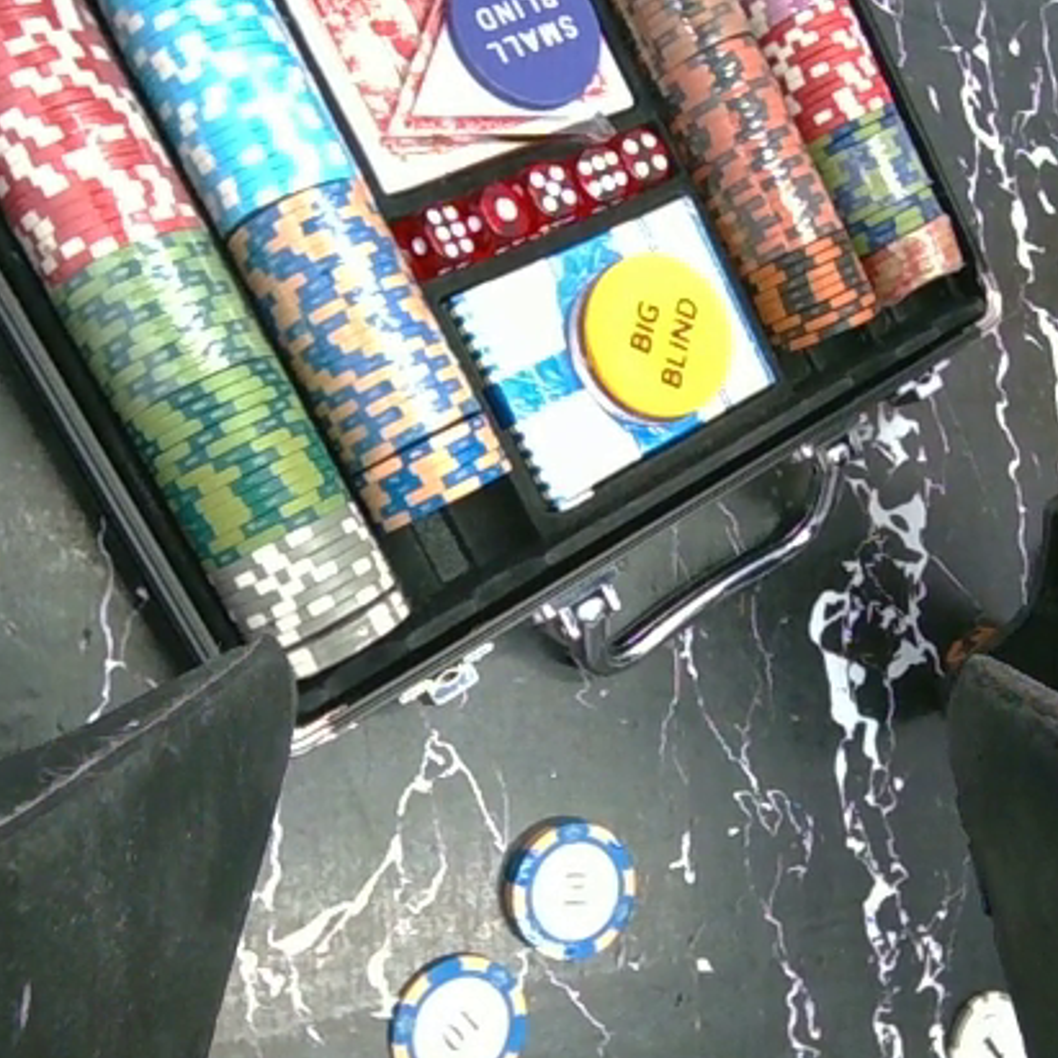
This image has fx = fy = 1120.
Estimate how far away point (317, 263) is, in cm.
27.2
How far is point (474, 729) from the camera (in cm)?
32.7
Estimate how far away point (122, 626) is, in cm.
28.5
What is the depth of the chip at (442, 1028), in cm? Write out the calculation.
Physical span: about 4.0 cm
Opposite edges: (389, 1028), (526, 1028)
Apparent span = 526 - 389 = 137 px
Distance from the camera = focal length * physical span / apparent span = 1120 * 4.0 / 137 = 32.7 cm
